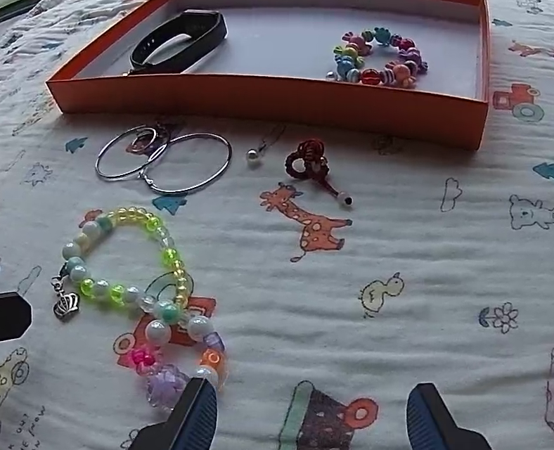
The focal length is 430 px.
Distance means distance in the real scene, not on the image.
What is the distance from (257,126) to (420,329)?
0.15 meters

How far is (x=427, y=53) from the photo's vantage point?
0.28 meters

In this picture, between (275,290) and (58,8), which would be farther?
(58,8)

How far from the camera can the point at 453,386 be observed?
0.13 metres

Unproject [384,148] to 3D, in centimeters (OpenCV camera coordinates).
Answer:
(5.5, -4.0, 21.6)

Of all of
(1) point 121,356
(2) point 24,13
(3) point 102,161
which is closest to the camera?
(1) point 121,356

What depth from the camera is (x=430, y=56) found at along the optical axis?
0.27 metres

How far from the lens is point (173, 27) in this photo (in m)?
0.34

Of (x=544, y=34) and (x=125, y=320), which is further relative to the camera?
(x=544, y=34)

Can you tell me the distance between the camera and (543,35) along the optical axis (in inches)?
11.62

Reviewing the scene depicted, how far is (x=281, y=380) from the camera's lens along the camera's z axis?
5.59 inches

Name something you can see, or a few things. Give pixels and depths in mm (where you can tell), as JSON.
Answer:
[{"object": "red knot charm", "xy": [308, 162], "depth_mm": 200}, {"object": "pastel bead bracelet", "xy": [139, 271]}, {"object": "colourful bead bracelet", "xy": [378, 57]}, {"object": "black wristband", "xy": [181, 43]}, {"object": "orange tray", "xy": [280, 106], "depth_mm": 234}]

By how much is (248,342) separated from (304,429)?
40mm

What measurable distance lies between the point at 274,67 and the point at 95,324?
205 millimetres

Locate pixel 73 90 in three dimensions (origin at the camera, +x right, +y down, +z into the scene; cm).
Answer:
(-14.8, -10.0, 27.9)

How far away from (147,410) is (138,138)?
0.561ft

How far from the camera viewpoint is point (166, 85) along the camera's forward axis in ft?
0.81

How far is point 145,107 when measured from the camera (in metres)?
0.27
